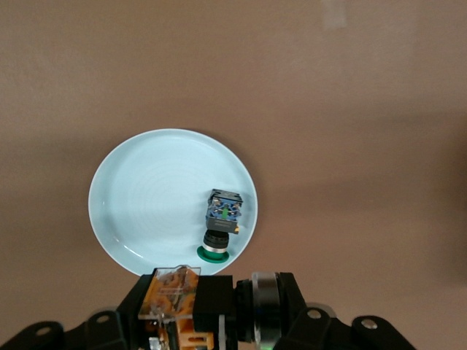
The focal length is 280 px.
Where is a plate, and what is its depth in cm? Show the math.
Pixel: (153, 184)
Opposite edges: (88, 201), (257, 201)
Span in pixels = 257 - 88 = 169 px
True span ≈ 18.4 cm
Distance = focal length · true span / span in pixels = 280 · 18.4 / 169 = 30.5 cm
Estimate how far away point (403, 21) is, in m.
0.297
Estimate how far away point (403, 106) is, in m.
0.323
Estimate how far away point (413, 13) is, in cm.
29.6
